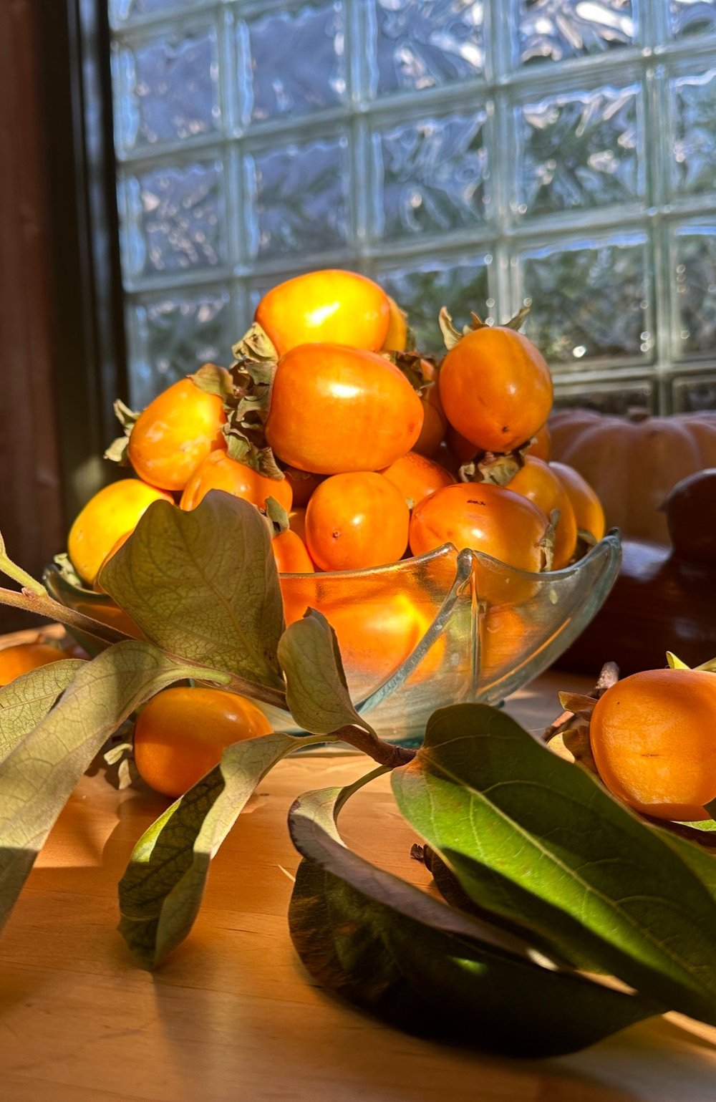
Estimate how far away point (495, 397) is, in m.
0.51
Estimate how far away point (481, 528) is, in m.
0.48
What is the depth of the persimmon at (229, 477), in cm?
48.3
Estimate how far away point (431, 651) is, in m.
0.45
